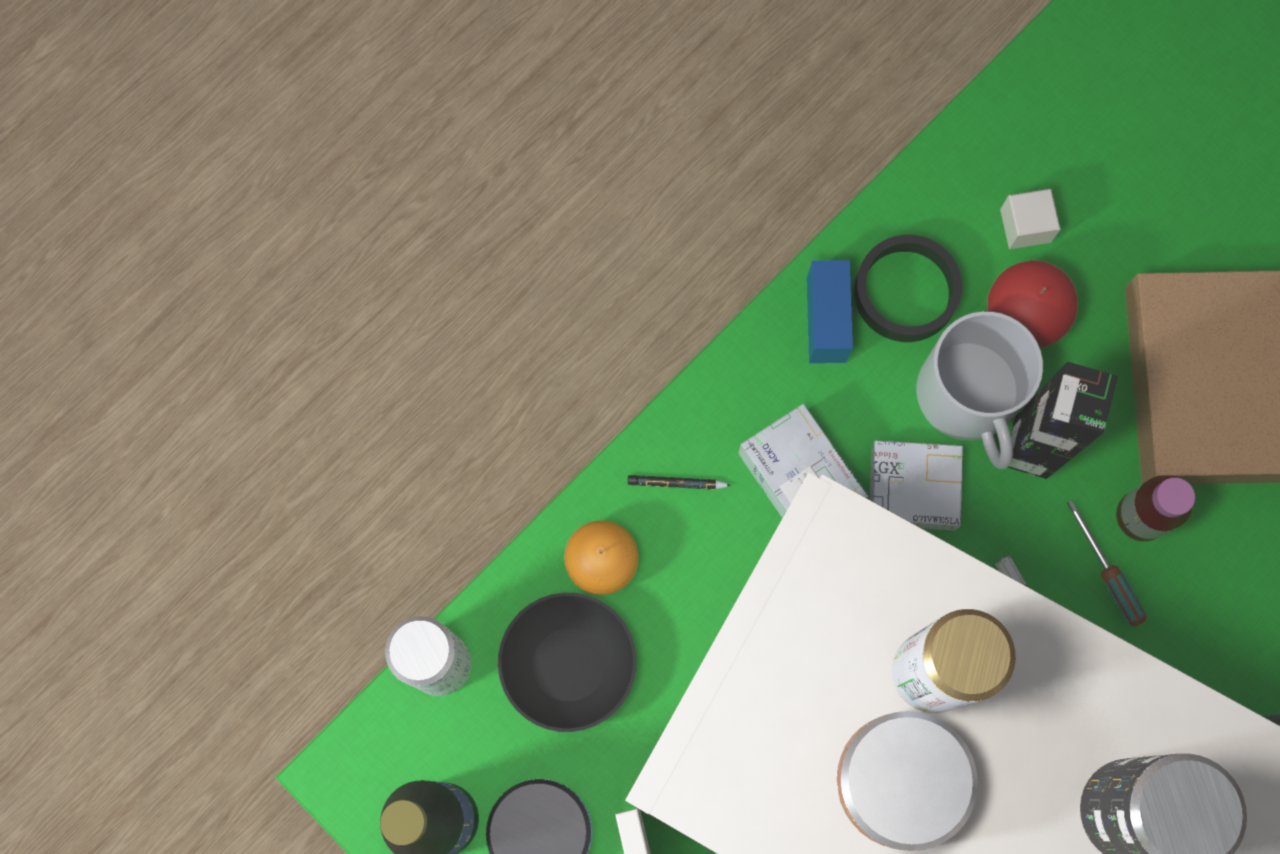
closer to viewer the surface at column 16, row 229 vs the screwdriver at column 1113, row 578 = screwdriver at column 1113, row 578
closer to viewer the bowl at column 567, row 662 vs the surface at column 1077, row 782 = surface at column 1077, row 782
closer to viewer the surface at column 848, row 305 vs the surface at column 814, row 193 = surface at column 848, row 305
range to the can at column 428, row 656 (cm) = 127
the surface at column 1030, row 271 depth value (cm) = 140
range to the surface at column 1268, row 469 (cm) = 139
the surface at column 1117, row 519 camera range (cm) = 142
